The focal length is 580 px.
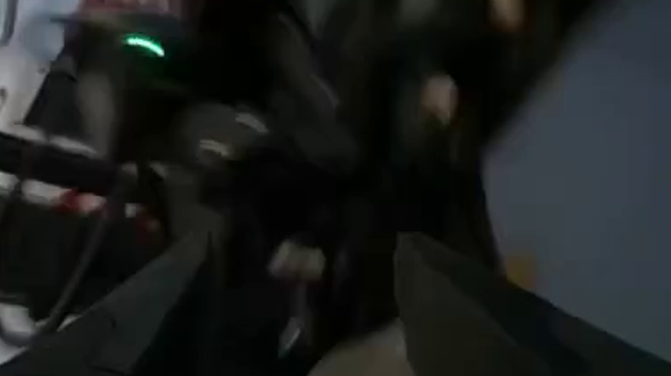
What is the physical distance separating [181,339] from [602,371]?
0.049m

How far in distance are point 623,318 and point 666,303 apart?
0.107ft

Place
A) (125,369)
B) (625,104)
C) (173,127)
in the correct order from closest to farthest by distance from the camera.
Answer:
1. (125,369)
2. (173,127)
3. (625,104)

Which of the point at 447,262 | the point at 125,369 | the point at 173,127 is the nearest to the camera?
the point at 125,369

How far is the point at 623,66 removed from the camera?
47.9 cm

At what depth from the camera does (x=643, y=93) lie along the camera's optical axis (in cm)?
45.6

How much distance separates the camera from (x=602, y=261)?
1.494 ft

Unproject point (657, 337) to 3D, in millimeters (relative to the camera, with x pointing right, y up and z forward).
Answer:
(201, -94, 402)

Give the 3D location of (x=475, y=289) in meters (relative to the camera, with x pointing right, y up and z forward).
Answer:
(0.019, -0.014, 0.084)

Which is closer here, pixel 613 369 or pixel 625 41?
pixel 613 369

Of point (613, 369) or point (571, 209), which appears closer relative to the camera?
point (613, 369)

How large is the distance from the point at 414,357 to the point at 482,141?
21.78 inches

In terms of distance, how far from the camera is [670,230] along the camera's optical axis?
1.351ft

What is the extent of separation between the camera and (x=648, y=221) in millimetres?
428

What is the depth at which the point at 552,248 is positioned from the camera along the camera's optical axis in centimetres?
50.2

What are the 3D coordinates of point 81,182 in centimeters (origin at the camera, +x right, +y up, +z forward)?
(-26.9, 0.5, 58.4)

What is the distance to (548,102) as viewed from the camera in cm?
54.8

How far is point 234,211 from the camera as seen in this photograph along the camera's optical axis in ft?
0.787

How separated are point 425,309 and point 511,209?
0.490 metres

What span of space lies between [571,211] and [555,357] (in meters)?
0.457

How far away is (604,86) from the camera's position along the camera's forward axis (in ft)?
1.620

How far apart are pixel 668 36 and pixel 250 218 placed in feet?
1.193
